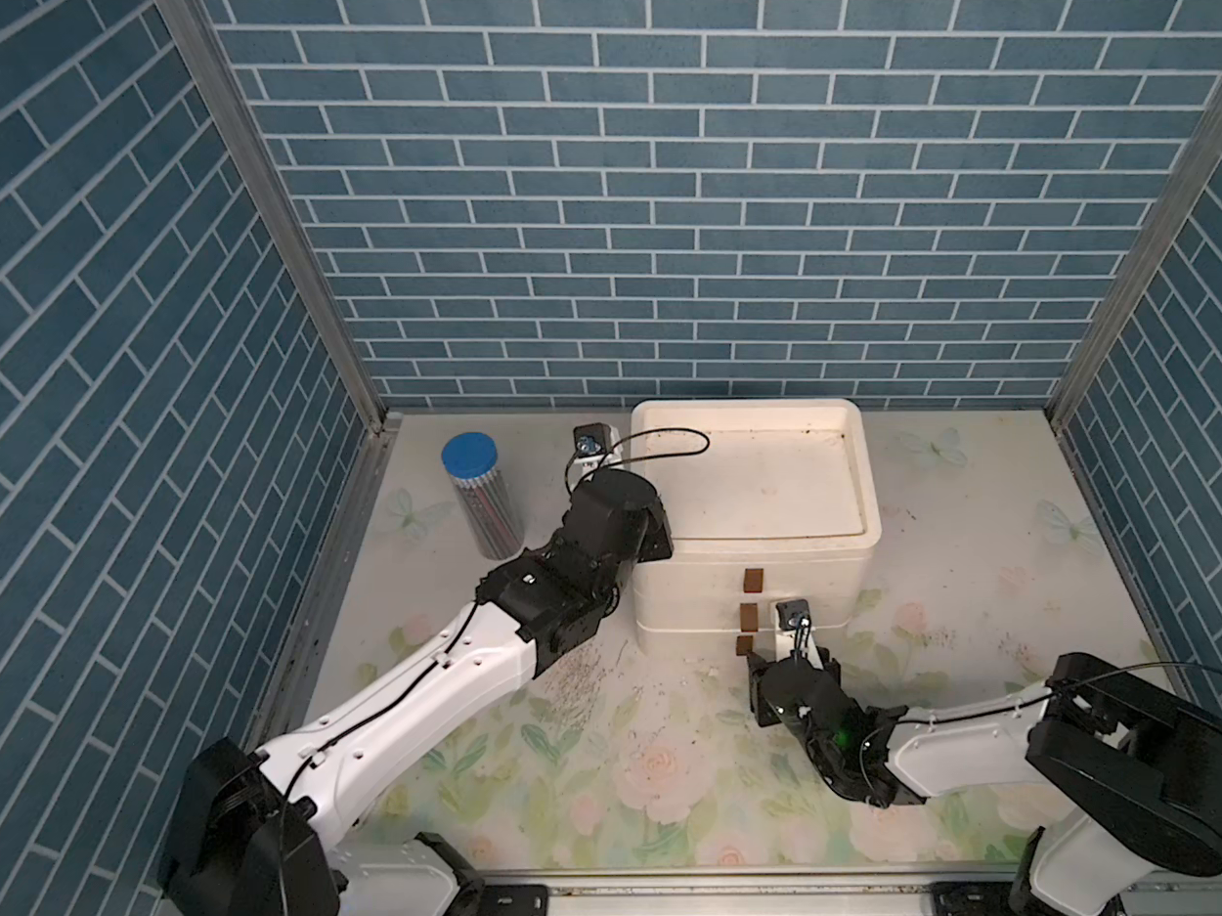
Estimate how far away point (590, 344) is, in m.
1.17
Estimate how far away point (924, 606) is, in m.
1.00
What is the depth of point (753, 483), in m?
0.82
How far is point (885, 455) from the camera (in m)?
1.19
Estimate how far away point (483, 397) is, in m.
1.27
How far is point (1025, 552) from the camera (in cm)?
108.1
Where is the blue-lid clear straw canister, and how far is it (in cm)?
(471, 457), 90.3 cm
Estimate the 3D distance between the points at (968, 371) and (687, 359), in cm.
47.8
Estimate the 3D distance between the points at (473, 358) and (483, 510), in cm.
34.6
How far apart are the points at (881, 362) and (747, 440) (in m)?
0.44
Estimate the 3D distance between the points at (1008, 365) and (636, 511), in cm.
87.1
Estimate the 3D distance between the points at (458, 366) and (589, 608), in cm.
75.1
